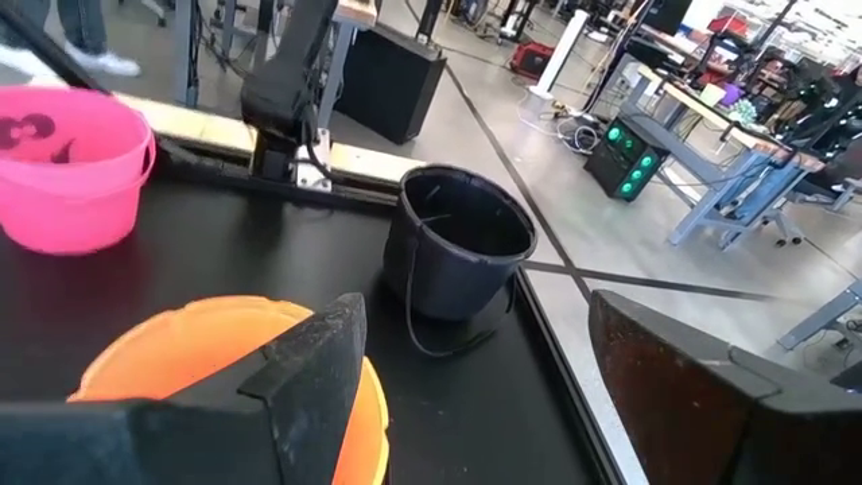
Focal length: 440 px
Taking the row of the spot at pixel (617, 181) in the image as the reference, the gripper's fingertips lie below it.
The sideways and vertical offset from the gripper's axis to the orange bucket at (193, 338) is 0.171 m left and 0.112 m down.
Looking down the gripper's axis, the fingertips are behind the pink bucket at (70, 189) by 0.275 m.
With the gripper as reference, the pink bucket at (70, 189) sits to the left.
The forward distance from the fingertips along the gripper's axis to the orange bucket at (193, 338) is 0.156 m.
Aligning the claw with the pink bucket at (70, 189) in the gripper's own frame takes 0.326 m left and 0.038 m down.
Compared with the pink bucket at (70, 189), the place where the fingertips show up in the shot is lower.
